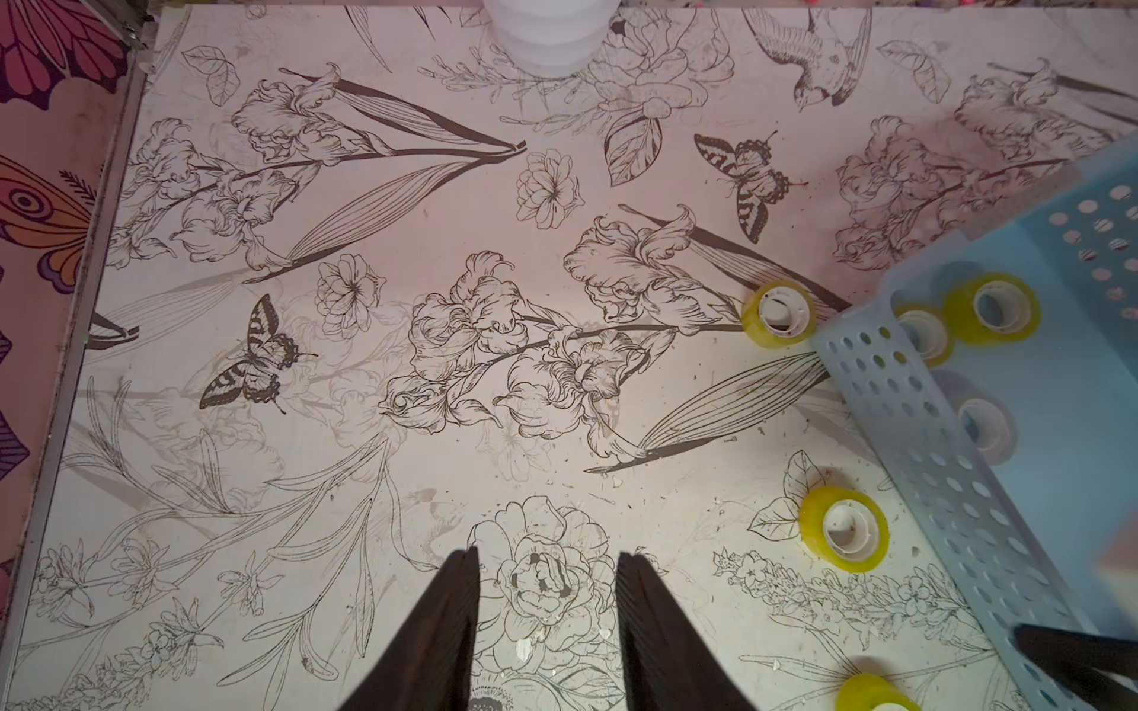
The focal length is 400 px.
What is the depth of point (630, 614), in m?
0.083
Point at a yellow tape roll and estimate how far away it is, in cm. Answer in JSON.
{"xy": [843, 524], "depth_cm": 27.9}
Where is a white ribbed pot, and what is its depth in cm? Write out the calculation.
Location: (551, 33)
Endpoints: (496, 38), (603, 38)
Apparent size = 603 - 496 = 107 px
Real size ≈ 8.4 cm
Depth = focal length × real size / apparent size = 400 × 8.4 / 107 = 31.4 cm
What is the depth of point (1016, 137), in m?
0.325
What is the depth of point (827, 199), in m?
0.320
